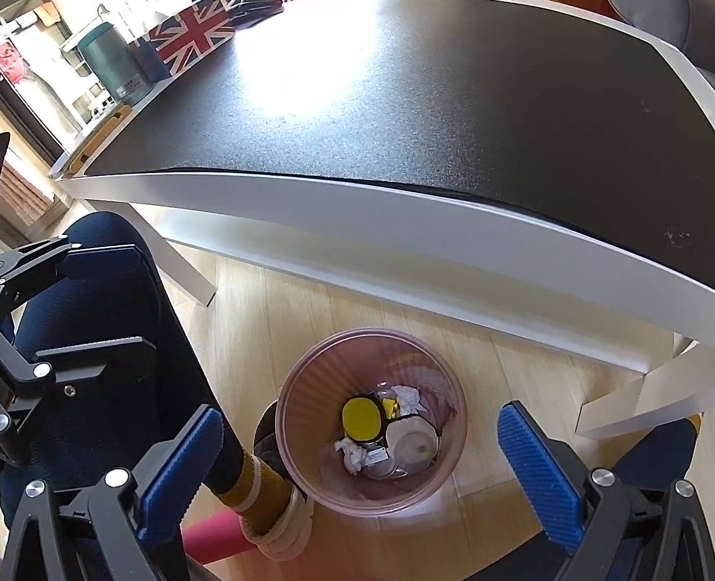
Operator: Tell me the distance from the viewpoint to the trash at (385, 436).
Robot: Looks like 0.477 m.
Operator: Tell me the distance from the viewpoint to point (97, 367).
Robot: Looks like 0.096 m.
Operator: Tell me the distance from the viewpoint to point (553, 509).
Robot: Looks like 0.062 m.
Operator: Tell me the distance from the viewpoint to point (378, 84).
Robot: Looks like 0.209 m.
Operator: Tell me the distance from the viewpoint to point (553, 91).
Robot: Looks like 0.176 m.
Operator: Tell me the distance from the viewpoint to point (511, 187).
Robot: Looks like 0.140 m.
